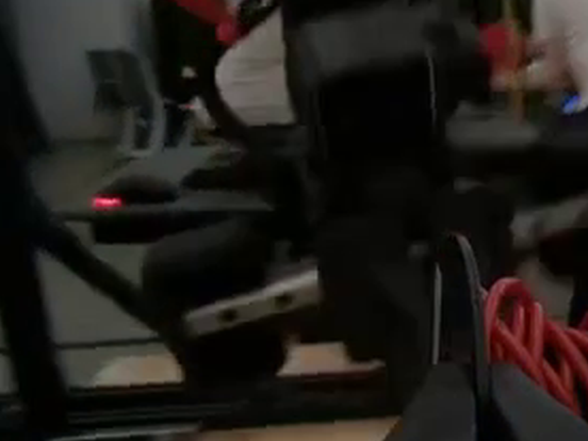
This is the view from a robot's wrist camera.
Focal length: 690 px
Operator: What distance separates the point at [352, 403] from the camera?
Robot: Roughly 685 millimetres.
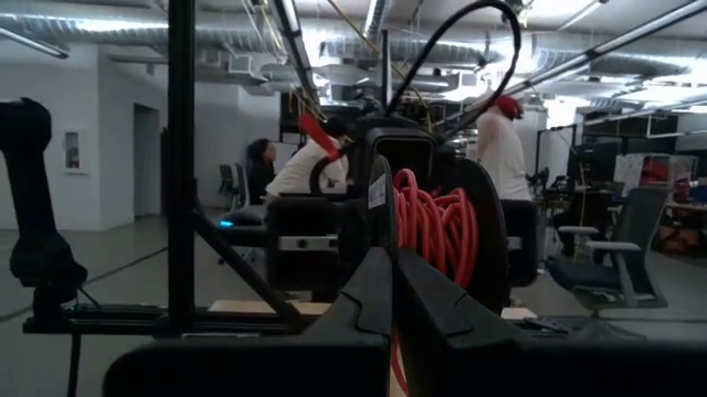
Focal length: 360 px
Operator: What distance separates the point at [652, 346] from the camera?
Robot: Roughly 35 millimetres.
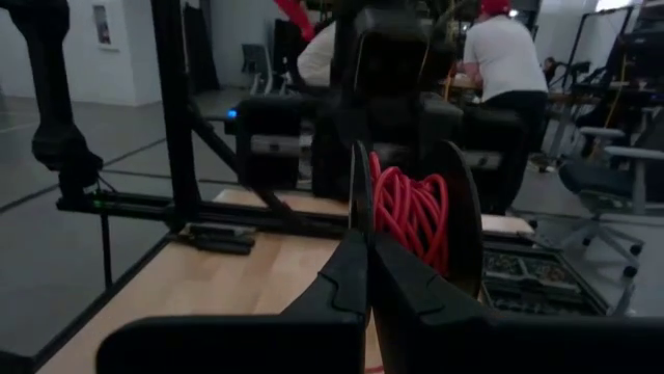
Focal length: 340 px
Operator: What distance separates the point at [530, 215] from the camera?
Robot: Roughly 2658 millimetres.
